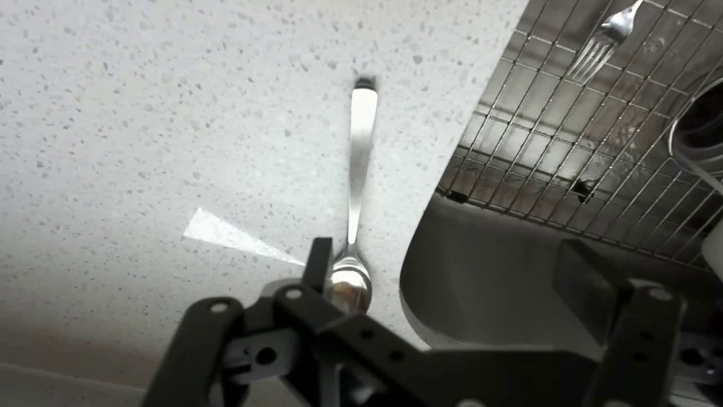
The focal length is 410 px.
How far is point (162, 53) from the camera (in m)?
0.20
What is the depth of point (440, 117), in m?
0.21
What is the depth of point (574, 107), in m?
0.44
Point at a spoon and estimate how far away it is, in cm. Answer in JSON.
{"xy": [350, 275], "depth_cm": 26.0}
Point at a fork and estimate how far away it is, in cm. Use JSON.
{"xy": [613, 31], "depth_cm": 38.3}
